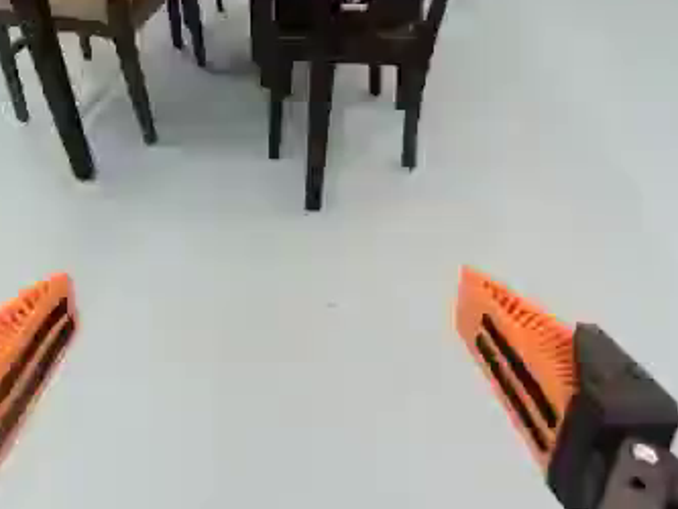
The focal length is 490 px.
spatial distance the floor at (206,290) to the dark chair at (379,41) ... 74.2 cm
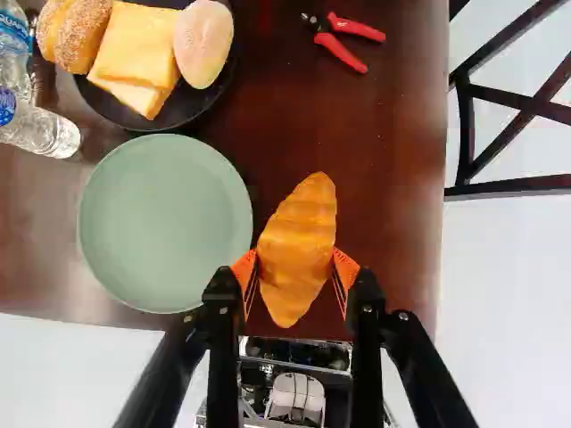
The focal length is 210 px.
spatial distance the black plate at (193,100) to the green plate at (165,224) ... 18.7 cm
